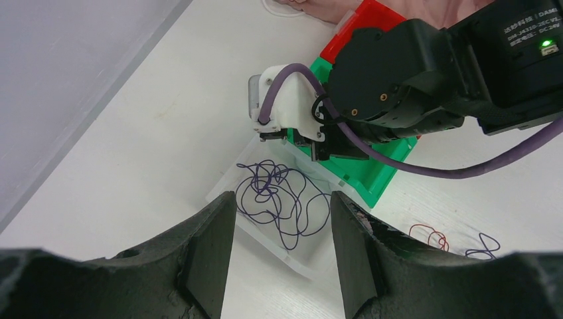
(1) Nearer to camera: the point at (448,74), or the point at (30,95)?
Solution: the point at (448,74)
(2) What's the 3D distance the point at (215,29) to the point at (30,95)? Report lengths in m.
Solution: approx. 0.282 metres
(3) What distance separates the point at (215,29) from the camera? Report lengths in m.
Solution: approx. 0.492 metres
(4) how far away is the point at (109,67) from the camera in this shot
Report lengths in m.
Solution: approx. 0.464 metres
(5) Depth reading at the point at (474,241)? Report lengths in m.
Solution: approx. 0.408 metres
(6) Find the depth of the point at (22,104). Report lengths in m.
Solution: approx. 0.373 metres
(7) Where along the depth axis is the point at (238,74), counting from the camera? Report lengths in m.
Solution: approx. 0.472 metres
